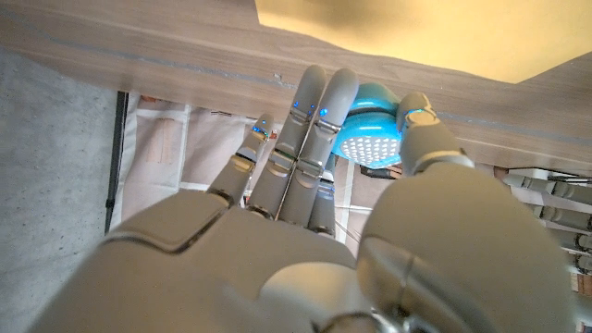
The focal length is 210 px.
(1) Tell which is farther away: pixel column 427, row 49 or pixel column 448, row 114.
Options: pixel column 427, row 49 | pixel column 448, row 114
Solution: pixel column 448, row 114
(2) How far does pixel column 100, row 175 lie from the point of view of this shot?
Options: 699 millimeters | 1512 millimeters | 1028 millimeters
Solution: 699 millimeters
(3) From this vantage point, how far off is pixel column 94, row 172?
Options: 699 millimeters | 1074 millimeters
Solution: 699 millimeters
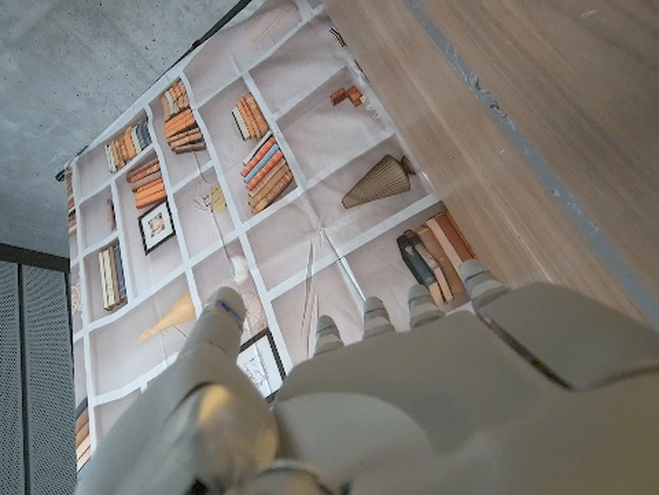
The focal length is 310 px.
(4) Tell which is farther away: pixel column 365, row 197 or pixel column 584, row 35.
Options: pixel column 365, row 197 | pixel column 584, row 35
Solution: pixel column 365, row 197
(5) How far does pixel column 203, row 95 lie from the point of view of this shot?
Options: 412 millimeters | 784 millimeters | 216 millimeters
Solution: 784 millimeters
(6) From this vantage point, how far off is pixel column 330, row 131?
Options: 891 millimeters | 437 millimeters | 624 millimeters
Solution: 624 millimeters
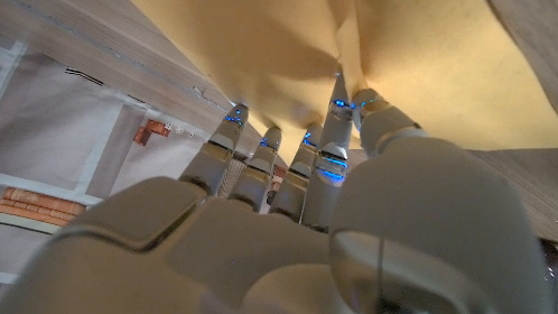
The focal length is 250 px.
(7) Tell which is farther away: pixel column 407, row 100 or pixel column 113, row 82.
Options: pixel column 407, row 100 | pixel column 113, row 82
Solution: pixel column 113, row 82
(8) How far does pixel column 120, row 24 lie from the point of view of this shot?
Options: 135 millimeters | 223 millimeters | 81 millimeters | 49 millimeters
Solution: 223 millimeters
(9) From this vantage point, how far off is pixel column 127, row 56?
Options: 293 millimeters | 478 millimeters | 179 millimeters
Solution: 293 millimeters
